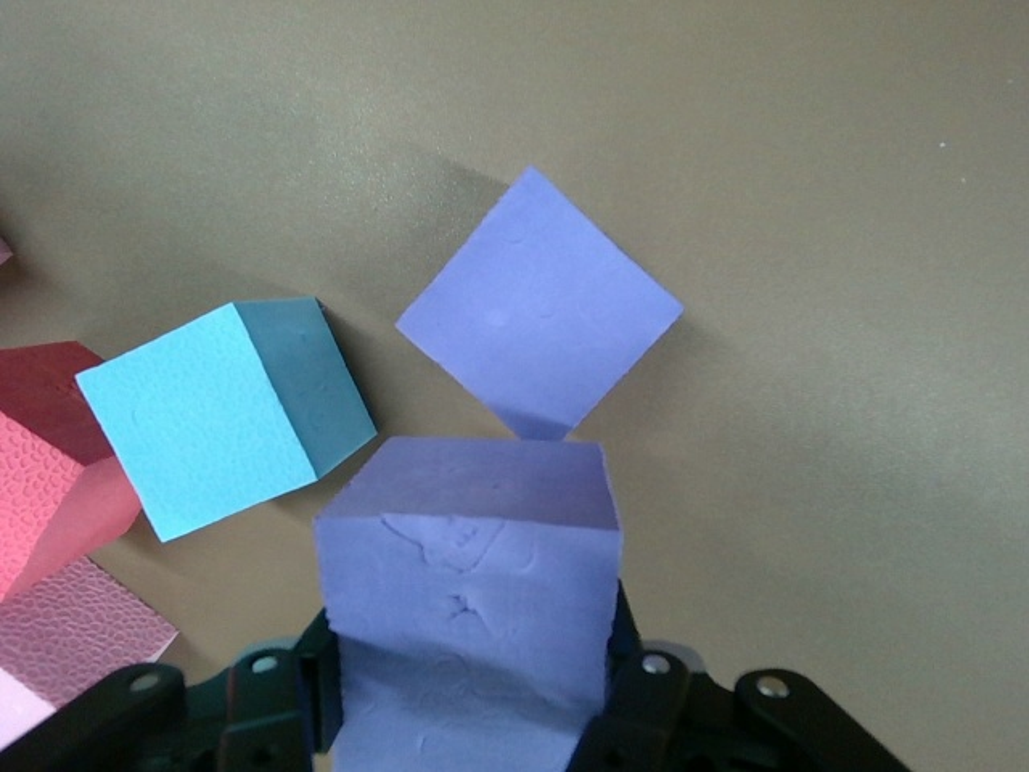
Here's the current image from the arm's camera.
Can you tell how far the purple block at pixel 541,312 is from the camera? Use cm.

approx. 17.9 centimetres

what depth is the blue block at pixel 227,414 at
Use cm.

approx. 19.1 centimetres

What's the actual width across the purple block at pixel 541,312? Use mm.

approx. 58 millimetres

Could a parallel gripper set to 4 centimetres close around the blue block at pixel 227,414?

no

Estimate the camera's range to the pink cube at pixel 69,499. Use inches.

approx. 8.0 inches

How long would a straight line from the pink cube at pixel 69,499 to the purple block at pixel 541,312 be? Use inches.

approx. 6.6 inches

